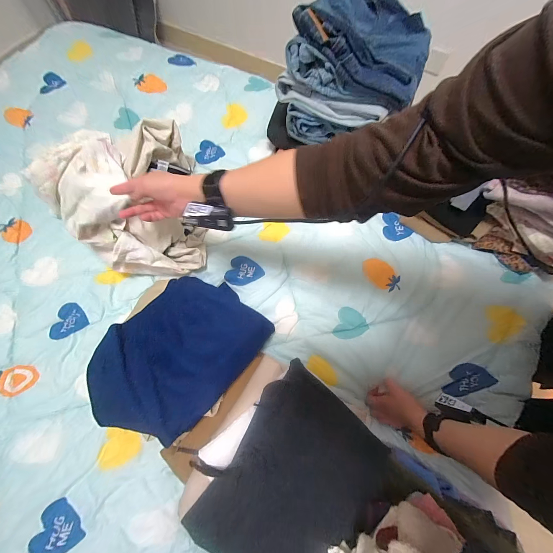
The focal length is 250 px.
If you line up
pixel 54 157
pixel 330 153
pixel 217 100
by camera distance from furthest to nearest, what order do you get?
pixel 217 100 → pixel 54 157 → pixel 330 153

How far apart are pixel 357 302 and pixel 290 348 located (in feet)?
0.616

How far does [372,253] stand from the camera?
1.961ft

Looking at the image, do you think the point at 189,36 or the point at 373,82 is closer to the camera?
the point at 373,82

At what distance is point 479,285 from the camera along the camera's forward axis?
0.582m

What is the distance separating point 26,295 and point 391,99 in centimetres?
90.9

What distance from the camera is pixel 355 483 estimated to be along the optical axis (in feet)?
1.266

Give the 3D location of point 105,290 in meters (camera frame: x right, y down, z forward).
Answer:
(-0.402, 0.033, 0.576)

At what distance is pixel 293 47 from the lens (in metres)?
0.496

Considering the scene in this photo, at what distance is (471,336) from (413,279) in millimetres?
167

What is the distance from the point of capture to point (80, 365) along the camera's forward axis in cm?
53.2

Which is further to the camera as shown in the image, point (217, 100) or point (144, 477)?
point (217, 100)

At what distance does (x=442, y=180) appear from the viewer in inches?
8.33

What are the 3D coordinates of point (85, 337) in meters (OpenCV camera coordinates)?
(-0.425, 0.136, 0.548)

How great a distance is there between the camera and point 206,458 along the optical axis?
403mm

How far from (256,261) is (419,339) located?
0.423m

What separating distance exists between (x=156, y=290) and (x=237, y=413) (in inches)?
12.64

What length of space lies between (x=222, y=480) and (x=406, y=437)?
1.300 ft

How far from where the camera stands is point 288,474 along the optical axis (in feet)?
1.252

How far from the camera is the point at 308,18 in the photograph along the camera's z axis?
455mm

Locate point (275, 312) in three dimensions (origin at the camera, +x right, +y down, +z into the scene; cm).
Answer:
(-0.3, 8.4, 56.9)

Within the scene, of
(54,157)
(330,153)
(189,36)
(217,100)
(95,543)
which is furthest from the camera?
(189,36)
